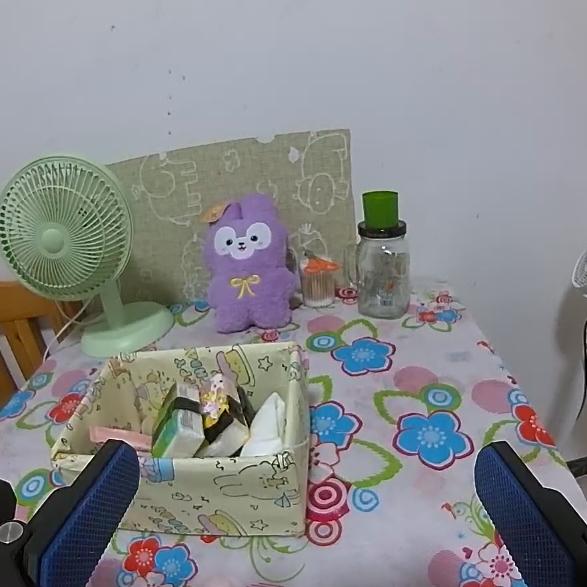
Question: Which direction, as seen by the camera, would carry the green lid away from the purple plush toy rather than toward it: right or left?
Answer: Right.

Question: After mirroring the image horizontally, which of the two has the larger x coordinate, the purple plush toy or the green lid?
Answer: The purple plush toy.

Question: Is the yellow cartoon-print fabric box at (184, 495) neither right of the centre nor in the exact middle of the photo?
Answer: Yes.

